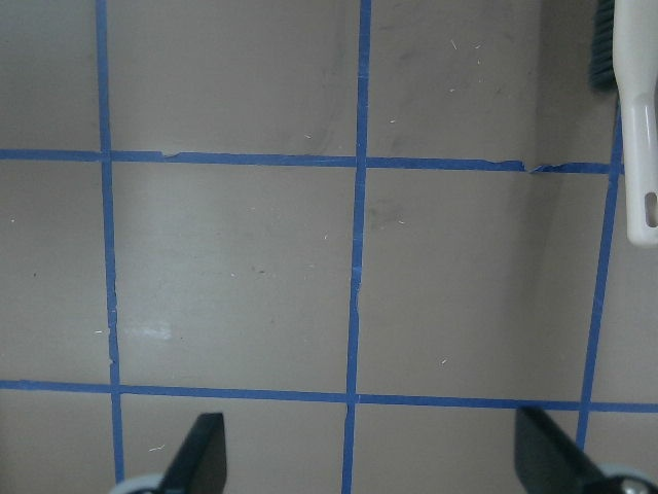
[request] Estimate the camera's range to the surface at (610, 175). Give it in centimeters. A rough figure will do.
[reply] 45 cm
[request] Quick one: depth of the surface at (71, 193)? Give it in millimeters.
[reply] 463 mm
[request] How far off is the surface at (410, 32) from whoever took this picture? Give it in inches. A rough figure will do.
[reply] 17 in
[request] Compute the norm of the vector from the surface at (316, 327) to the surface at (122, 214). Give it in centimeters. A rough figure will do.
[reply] 22 cm
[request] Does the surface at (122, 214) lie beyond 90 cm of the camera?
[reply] No
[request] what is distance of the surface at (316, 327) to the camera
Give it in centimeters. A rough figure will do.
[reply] 48 cm
